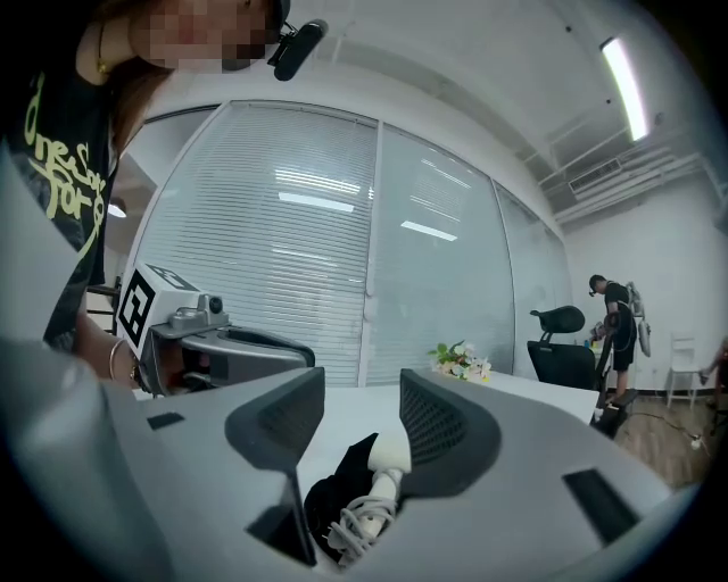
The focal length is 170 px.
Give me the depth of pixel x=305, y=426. ~8.1 cm
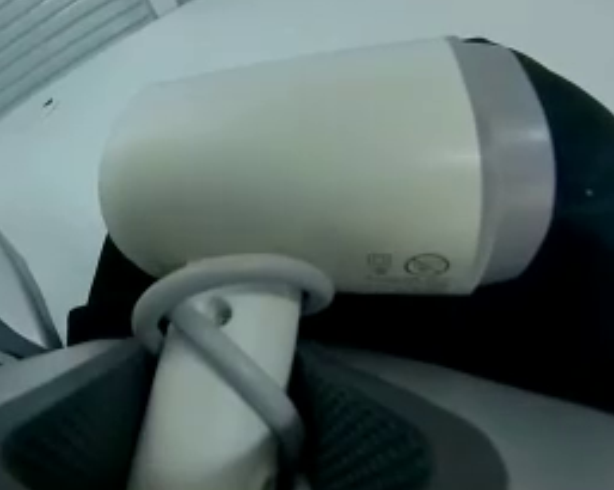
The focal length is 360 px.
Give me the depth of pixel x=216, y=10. ~33.4 cm
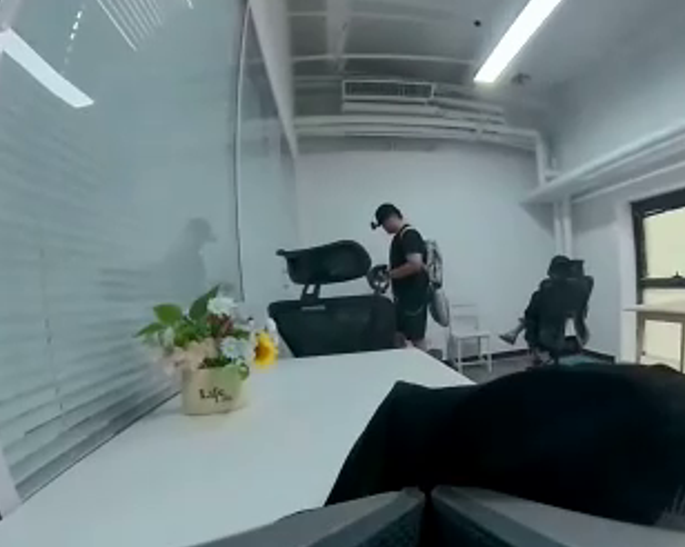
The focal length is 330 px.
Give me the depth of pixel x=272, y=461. ~35.5 cm
